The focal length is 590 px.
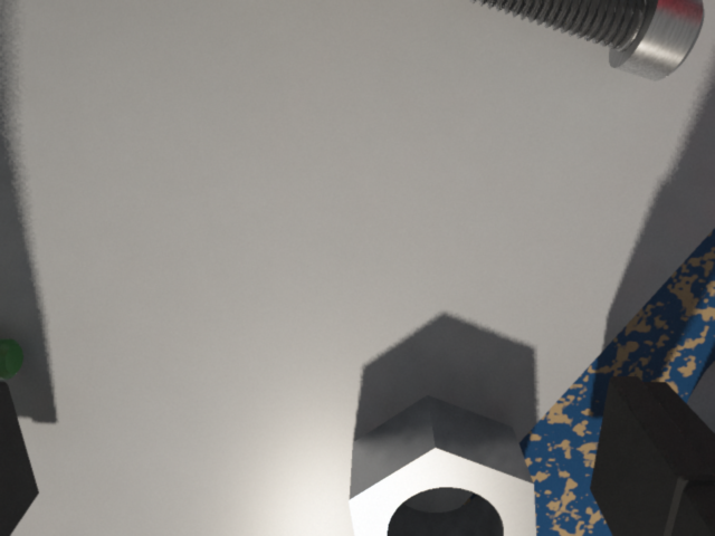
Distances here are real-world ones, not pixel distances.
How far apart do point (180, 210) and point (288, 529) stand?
0.073 meters

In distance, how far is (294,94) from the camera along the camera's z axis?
97mm

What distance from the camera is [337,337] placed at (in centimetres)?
11.2

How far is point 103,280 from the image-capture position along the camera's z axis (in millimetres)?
109

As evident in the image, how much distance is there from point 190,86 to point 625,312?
8.6cm

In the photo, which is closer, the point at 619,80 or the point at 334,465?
the point at 619,80

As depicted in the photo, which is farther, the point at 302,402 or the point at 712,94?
the point at 302,402

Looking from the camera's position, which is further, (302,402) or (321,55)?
(302,402)

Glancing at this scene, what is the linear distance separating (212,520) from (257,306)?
5.2 cm

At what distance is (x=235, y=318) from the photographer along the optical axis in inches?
4.38

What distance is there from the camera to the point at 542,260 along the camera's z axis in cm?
10.6

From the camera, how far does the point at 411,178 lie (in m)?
0.101

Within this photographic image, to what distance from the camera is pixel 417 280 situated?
10.8 cm

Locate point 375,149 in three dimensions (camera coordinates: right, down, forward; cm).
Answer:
(0.3, -2.0, 10.0)

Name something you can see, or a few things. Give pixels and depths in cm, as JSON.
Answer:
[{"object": "bolt", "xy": [623, 27], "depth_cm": 8.4}, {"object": "nut", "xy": [435, 459], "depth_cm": 10.0}]

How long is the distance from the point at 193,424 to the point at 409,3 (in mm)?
88

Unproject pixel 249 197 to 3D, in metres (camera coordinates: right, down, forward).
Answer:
(-0.019, -0.012, 0.103)

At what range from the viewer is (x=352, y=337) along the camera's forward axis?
11.2 cm
